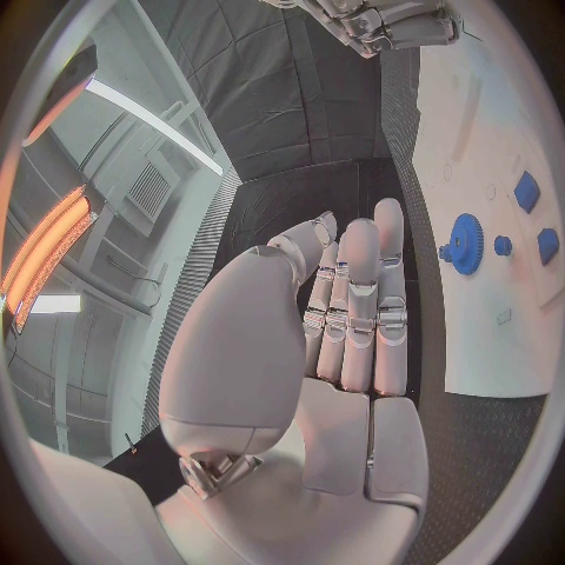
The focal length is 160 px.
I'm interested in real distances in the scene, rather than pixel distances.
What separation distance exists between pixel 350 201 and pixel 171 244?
167.8 cm

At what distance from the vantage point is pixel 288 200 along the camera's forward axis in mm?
1037

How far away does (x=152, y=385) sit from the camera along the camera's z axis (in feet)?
2.948

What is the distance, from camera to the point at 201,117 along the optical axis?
202.2cm

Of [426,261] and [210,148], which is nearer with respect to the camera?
[426,261]

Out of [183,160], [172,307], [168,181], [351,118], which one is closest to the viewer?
[351,118]

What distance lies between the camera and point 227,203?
1273mm

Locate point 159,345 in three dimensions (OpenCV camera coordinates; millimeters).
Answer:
(-995, 387, 1008)

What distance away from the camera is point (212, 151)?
2300mm

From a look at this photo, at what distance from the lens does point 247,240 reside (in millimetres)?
1028

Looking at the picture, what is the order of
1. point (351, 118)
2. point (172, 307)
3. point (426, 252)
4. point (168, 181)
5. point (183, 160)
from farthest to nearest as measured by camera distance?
point (183, 160), point (168, 181), point (172, 307), point (351, 118), point (426, 252)

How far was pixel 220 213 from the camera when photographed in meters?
1.252

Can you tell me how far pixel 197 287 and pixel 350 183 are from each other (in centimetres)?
120.9

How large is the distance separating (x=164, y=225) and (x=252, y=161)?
1.258 metres

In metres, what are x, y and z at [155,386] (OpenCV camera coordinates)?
(-0.973, 0.618, 0.883)

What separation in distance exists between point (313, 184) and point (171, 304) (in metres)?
1.322

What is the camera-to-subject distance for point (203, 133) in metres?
2.258

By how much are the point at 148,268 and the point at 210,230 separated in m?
0.982

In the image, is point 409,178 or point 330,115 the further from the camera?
point 330,115

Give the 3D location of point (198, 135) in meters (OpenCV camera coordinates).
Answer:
(-1.585, -2.194, 2.204)

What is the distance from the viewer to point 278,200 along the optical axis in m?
1.068

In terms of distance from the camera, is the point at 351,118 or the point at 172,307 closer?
the point at 351,118

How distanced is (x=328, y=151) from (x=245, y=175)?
0.732 m
